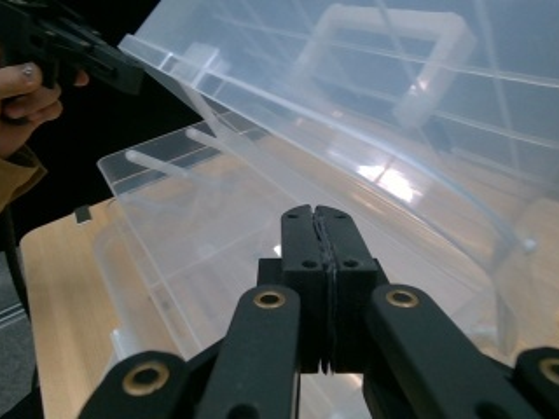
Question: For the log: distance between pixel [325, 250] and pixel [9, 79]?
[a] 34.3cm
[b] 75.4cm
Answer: [a] 34.3cm

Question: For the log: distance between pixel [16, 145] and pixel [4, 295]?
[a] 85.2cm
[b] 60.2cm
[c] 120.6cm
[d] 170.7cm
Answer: [c] 120.6cm

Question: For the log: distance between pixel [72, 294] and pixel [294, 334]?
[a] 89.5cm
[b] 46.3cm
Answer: [b] 46.3cm

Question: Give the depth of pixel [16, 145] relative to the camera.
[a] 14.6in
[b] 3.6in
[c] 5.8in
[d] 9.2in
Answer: [a] 14.6in

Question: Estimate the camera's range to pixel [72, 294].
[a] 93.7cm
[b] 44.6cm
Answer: [b] 44.6cm

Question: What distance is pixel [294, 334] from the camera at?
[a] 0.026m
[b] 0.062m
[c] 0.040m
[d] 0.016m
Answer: [b] 0.062m

